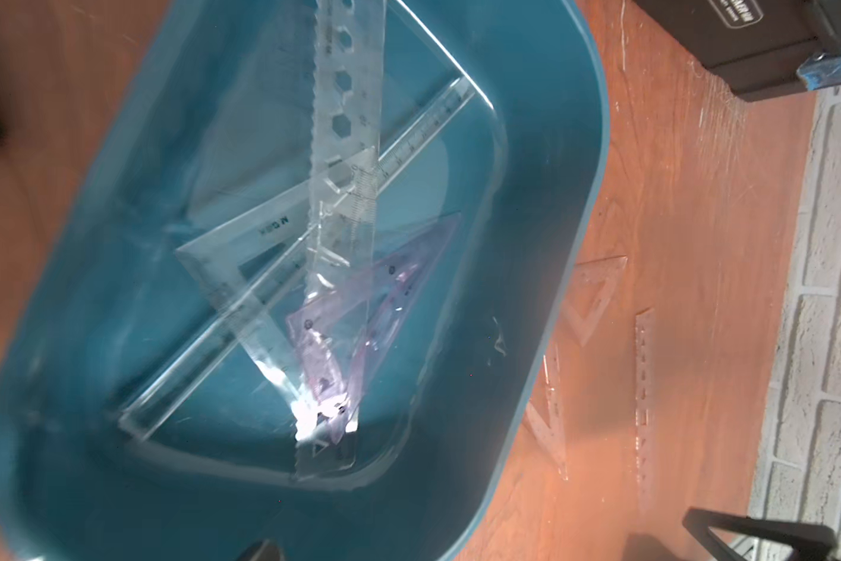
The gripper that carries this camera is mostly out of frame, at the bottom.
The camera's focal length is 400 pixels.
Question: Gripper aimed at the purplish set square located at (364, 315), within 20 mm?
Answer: nope

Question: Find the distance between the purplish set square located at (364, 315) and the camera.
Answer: 202 mm

